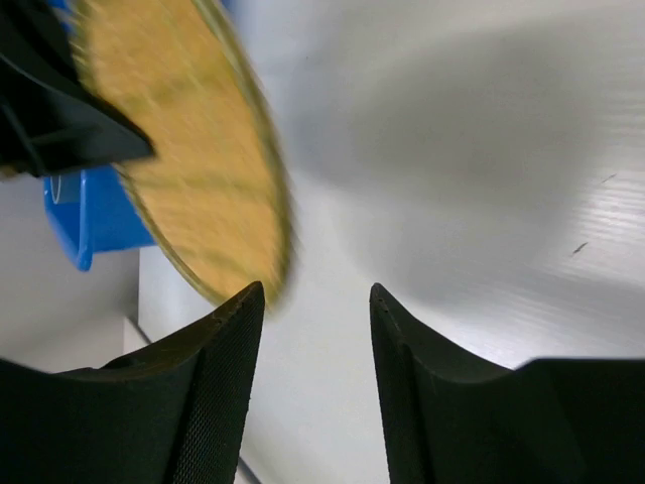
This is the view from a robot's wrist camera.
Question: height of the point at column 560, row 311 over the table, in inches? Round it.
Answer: 0

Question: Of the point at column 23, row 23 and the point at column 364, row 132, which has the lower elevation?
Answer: point at column 364, row 132

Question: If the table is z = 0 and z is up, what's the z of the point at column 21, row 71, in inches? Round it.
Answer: 8

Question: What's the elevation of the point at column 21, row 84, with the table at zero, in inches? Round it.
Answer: 8

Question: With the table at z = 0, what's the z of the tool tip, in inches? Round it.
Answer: 5

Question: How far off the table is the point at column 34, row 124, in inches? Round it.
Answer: 8

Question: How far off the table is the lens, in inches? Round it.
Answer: 9

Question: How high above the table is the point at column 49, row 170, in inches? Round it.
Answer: 8

